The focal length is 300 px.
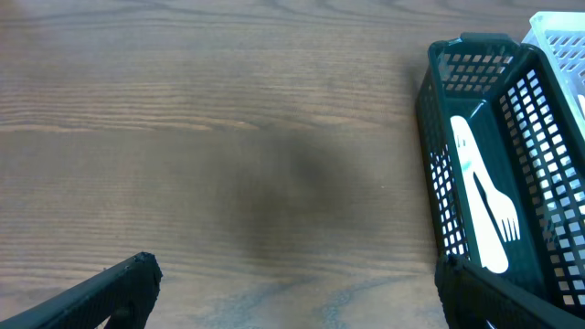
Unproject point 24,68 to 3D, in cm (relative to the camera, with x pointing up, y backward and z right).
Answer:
(14.3, -43.1, -39.8)

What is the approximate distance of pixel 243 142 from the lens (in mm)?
375

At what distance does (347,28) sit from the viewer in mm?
465

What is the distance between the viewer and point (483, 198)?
33.6 centimetres

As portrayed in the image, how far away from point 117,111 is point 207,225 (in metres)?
0.209

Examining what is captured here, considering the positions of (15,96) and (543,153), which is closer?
(543,153)

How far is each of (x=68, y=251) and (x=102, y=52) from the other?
0.297 meters

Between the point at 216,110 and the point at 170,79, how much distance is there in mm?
89

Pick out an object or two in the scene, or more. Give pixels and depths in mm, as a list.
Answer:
- fork (496, 198): 337 mm

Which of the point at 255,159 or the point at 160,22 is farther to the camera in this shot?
the point at 160,22

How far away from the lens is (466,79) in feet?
1.215

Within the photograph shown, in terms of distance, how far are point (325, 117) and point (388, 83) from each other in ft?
0.351

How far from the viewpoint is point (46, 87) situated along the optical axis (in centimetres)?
41.5

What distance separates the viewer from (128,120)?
1.280 feet

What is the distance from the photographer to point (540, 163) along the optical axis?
31.3cm

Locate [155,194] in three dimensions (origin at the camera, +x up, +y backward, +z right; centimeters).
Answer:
(-3.4, -34.5, -16.3)

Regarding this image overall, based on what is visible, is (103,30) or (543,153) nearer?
(543,153)

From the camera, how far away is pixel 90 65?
1.421ft
